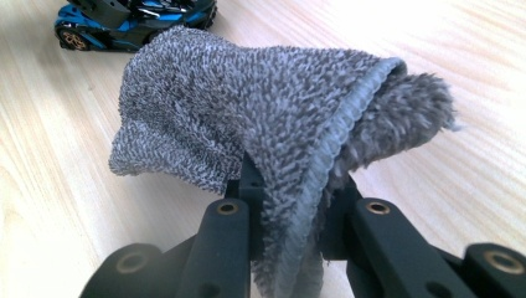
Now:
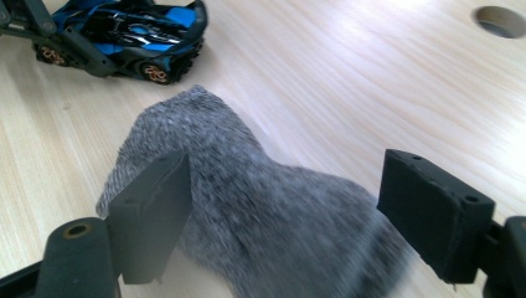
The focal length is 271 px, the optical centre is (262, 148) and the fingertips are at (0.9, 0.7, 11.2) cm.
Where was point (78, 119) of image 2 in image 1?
[103, 98]
